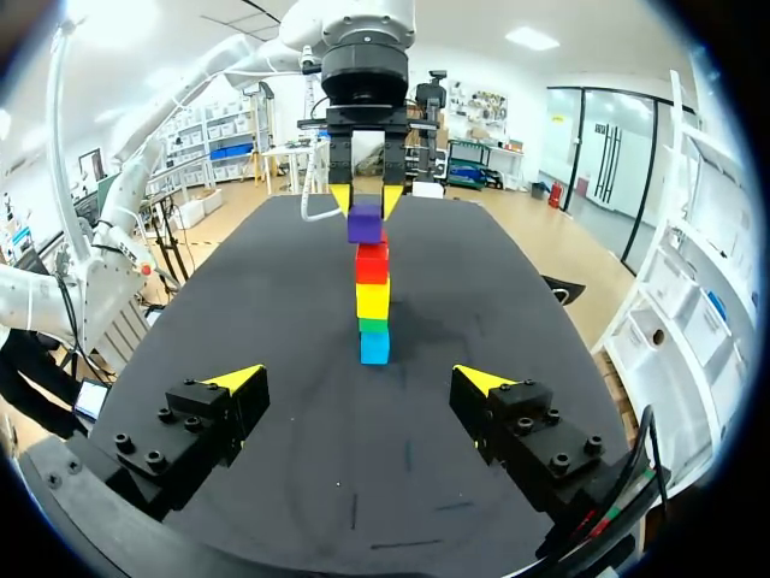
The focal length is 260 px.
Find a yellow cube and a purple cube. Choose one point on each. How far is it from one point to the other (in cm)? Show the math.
Yellow cube: at (373, 298), depth ≈ 24.3 cm
Purple cube: at (365, 217), depth ≈ 22.6 cm
Offset across the image ≈ 7.4 cm
Depth offset = 24.3 - 22.6 = 1.7 cm
Straight-line distance = √(offset across the image² + depth offset²) = √(7.4² + 1.7²) = 7.6 cm
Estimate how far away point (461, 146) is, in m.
3.667
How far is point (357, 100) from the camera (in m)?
0.182
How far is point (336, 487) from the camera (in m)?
0.162
